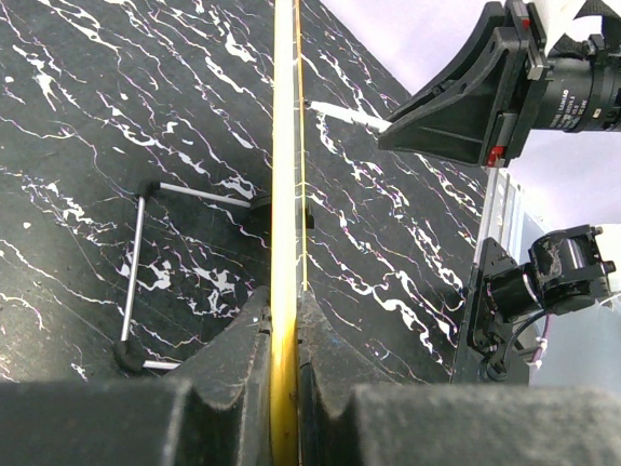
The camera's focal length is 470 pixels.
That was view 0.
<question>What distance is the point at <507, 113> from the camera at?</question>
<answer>12.7 inches</answer>
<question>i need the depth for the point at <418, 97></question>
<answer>14.2 inches</answer>
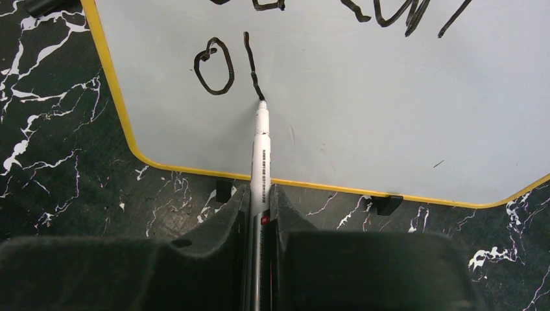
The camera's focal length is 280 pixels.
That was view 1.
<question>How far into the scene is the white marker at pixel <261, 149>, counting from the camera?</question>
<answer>5.8 inches</answer>
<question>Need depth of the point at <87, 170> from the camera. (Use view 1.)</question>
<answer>9.8 inches</answer>
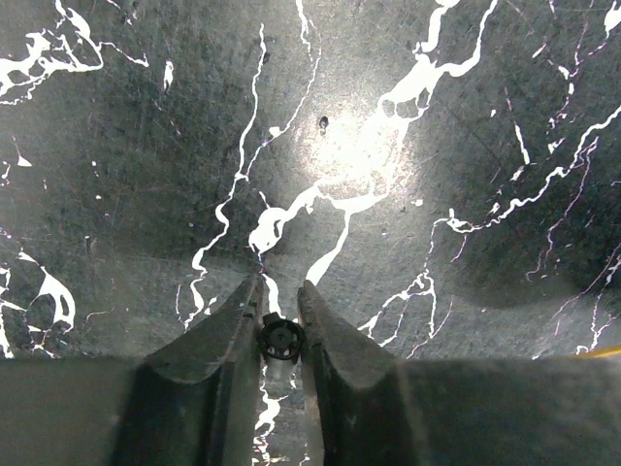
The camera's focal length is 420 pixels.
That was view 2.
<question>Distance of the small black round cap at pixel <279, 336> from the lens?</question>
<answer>4.5 inches</answer>
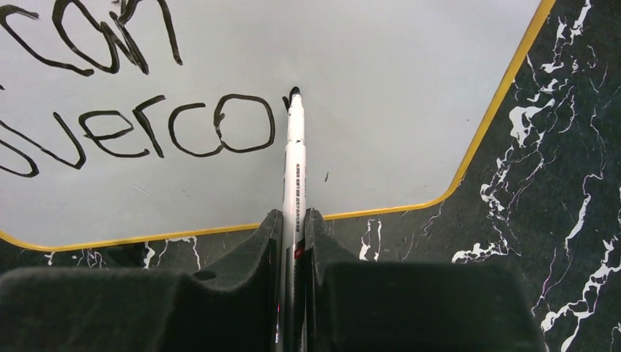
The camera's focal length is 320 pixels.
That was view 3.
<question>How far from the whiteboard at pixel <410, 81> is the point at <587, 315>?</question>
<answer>12.4 inches</answer>
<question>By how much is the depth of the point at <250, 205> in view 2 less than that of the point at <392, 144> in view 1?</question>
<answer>2.4 inches</answer>
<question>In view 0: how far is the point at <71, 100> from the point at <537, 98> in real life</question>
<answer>13.9 inches</answer>
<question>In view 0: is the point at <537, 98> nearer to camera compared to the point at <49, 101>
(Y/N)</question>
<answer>Y</answer>
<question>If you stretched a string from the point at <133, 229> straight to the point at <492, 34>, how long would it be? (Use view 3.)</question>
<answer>10.5 inches</answer>
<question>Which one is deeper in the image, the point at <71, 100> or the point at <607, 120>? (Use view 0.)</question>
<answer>the point at <71, 100></answer>
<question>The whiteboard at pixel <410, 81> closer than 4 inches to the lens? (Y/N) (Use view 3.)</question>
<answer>N</answer>
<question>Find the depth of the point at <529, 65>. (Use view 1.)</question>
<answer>6.2 inches</answer>
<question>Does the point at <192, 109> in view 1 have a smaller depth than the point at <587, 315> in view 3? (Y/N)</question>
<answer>Y</answer>
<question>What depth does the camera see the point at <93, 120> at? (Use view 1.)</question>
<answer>9.8 inches</answer>
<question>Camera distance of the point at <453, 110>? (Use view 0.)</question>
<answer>13.2 inches</answer>
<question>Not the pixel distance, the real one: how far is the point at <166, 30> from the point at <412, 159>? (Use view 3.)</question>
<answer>6.4 inches</answer>
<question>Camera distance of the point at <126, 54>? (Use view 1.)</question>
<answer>6.1 inches</answer>
